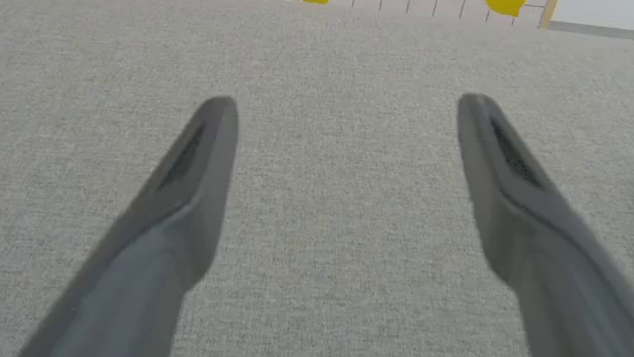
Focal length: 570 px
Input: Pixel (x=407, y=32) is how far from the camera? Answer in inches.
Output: Roughly 16.6 inches.
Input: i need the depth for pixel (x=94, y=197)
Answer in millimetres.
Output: Roughly 269 millimetres.
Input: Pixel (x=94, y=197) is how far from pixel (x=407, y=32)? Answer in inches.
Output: Roughly 10.3 inches.
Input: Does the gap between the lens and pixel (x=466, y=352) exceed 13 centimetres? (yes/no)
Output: Yes.
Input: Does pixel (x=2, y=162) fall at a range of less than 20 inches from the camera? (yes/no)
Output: Yes.
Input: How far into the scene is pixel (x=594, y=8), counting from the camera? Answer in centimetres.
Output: Roughly 113.7 centimetres.
